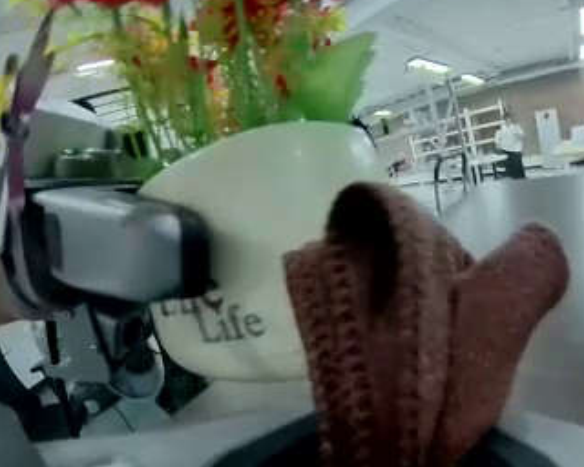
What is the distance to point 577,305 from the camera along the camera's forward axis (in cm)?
16.5

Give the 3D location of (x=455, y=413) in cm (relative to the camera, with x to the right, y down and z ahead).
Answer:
(3.6, 4.4, 5.0)

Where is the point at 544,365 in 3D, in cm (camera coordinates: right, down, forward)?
(18.7, 10.5, 13.7)

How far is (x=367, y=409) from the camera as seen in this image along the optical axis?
0.185ft

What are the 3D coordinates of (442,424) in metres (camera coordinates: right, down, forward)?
(0.033, 0.047, 0.050)

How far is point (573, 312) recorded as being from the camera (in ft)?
0.527

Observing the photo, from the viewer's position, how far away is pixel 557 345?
14.5 centimetres

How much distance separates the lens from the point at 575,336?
0.139 meters

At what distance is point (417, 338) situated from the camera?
0.054 meters

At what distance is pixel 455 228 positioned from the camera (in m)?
0.494

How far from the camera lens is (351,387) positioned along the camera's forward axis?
0.059 m

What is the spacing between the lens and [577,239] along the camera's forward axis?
0.849 feet
